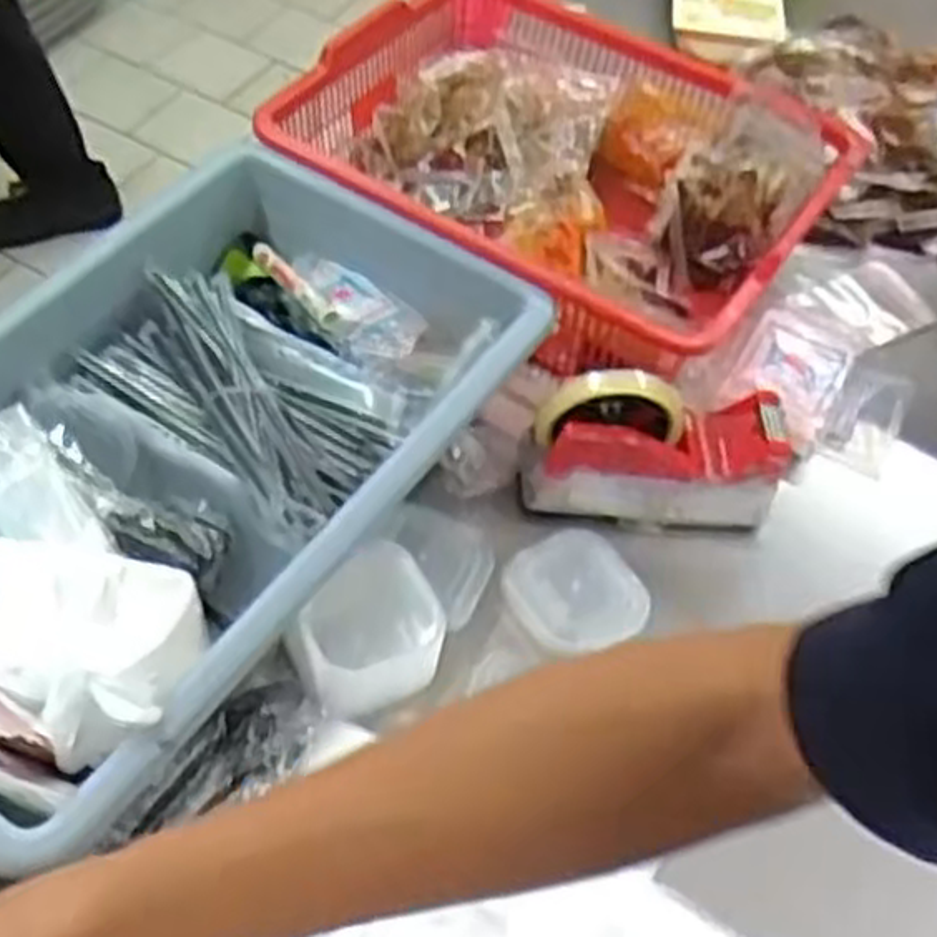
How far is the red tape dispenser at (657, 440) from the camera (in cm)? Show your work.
Opposite edges: (530, 435), (793, 464)
True size ≈ 17.2 cm
Size in pixels = √((793 − 530)² + (464 − 435)²) = 265 px
Focal length ≈ 1180 px
Depth = focal length × true size / size in pixels = 1180 × 17.2 / 265 = 76.6 cm
